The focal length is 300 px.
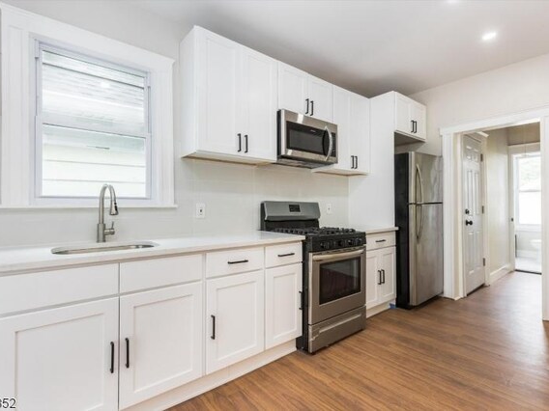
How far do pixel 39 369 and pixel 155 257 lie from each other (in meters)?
0.66

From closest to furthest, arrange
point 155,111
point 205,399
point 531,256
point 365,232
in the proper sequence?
point 205,399 → point 155,111 → point 365,232 → point 531,256

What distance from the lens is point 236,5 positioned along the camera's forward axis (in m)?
2.19

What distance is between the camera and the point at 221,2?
2.16 metres

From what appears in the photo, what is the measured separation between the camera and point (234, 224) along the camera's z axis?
8.75 ft

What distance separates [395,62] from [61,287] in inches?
135

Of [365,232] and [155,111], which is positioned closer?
[155,111]

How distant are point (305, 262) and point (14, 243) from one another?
1.88 metres

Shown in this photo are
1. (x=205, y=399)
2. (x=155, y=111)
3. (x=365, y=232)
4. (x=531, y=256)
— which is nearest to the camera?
(x=205, y=399)

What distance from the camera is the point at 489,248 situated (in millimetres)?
4381

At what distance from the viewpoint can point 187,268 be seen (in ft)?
5.69

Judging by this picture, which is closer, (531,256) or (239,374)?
(239,374)

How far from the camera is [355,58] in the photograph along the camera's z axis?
9.90 feet

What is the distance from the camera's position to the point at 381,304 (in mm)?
3238

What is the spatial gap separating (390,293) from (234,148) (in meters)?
2.37

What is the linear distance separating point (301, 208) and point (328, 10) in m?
1.78

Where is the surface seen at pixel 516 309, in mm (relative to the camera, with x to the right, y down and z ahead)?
(2692, 1156, 3291)

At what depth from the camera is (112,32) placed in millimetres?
2085

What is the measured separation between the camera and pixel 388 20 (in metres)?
2.39

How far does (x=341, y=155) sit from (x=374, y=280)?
138cm

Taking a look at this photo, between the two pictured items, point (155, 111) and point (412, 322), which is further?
point (412, 322)

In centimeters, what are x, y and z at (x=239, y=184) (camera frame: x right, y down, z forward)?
(-32, -19, 271)

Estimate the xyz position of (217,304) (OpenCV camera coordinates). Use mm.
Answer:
(-357, 627, 1866)
